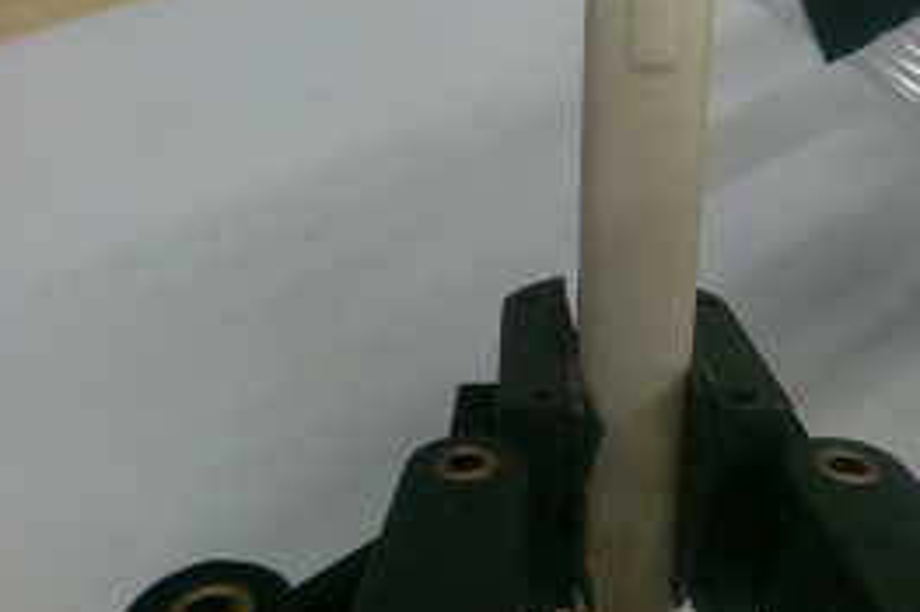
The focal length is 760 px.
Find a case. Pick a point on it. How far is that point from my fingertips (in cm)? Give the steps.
Where the fingertips would meet: at (606, 348), depth ≈ 11.4 cm
Case: at (648, 141), depth ≈ 7.8 cm
Ahead = object depth - fingertip depth = 7.8 - 11.4 = -3.6 cm
Right of the fingertips ≈ 0.1 cm
Down from the fingertips ≈ -2.3 cm
Total distance = sqrt(ahead^2 + right^2 + down^2) = sqrt((-3.6)^2 + 0.1^2 + (-2.3)^2) = 4.3 cm
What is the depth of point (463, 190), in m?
0.26
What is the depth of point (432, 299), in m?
0.23
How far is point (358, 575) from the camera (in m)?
0.07
